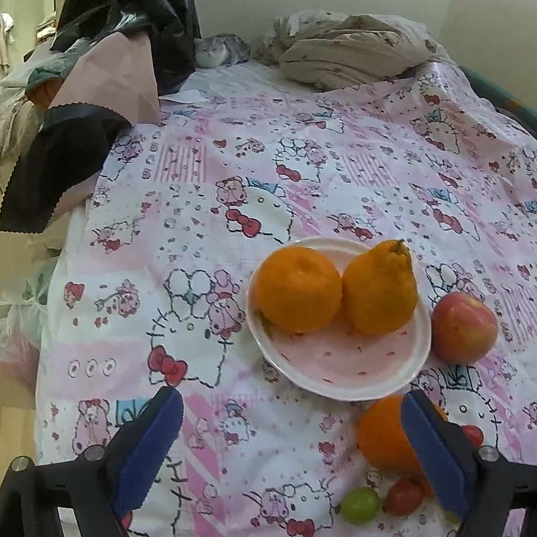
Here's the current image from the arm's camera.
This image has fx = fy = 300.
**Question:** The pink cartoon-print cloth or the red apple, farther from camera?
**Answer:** the pink cartoon-print cloth

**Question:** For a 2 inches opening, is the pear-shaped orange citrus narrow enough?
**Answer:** nope

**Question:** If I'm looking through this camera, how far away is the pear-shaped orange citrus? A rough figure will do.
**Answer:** 10 inches

